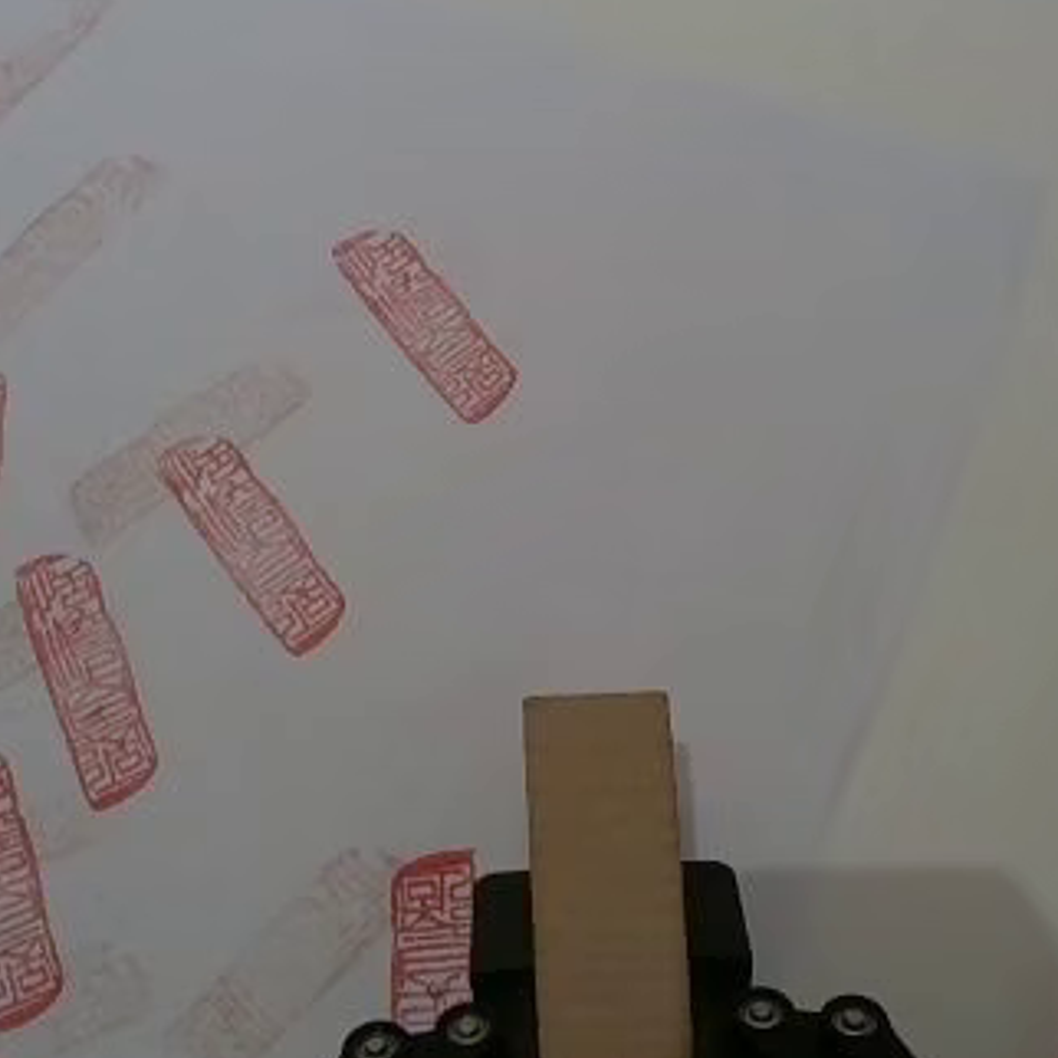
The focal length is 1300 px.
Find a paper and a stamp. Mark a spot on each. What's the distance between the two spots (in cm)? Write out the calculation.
Paper: pixel (234, 369), depth ~ 20.7 cm
Stamp: pixel (228, 501), depth ~ 20.0 cm
Difference across the image ~ 2.1 cm
Depth difference = 20.7 - 20.0 = 0.7 cm
Distance = sqrt(difference across the image**2 + depth difference**2) = sqrt(2.1**2 + 0.7**2) = 2.2 cm
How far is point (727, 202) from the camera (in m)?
0.21
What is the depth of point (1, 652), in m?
0.19
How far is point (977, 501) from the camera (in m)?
0.20
